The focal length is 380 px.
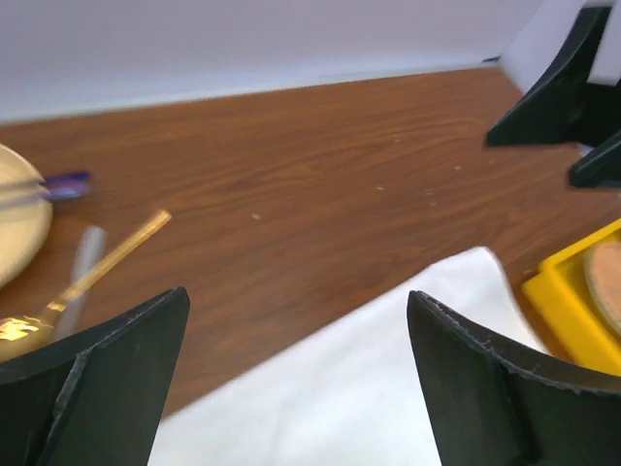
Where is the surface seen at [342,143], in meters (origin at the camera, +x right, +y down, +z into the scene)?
(0.037, -0.138, 0.561)

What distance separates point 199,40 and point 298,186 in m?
0.235

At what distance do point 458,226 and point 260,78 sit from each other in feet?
1.221

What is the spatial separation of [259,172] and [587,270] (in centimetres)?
48.5

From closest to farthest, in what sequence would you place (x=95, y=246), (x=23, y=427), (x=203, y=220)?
(x=23, y=427)
(x=95, y=246)
(x=203, y=220)

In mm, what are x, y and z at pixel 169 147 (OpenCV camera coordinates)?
(-176, -107, 450)

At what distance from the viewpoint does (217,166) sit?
461 mm

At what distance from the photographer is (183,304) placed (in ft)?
0.475

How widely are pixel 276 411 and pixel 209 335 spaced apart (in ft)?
0.308

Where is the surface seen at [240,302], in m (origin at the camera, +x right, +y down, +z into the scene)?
(-0.078, 0.068, 0.387)

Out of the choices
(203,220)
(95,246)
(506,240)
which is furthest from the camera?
(506,240)

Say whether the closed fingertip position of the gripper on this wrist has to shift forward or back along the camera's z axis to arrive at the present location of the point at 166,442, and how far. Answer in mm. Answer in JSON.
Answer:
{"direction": "forward", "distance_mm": 158}

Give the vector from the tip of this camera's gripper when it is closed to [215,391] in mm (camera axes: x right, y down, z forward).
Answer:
(-82, 115, 189)

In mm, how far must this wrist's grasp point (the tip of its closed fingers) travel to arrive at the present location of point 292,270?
279

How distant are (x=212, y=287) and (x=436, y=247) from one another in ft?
0.999

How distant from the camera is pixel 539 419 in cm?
6.3

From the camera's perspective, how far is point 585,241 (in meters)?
0.527

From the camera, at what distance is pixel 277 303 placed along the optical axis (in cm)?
40.0

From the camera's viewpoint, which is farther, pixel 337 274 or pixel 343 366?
pixel 337 274

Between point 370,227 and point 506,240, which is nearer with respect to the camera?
point 370,227

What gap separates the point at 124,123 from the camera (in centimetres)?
44.5

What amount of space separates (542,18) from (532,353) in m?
0.987

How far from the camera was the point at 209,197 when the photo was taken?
1.426 ft

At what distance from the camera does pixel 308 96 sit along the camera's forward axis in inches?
23.12

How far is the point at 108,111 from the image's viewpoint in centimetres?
44.5

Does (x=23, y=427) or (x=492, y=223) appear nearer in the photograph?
(x=23, y=427)

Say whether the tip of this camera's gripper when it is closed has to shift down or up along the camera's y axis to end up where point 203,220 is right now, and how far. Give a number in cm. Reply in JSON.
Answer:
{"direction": "up", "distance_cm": 4.1}
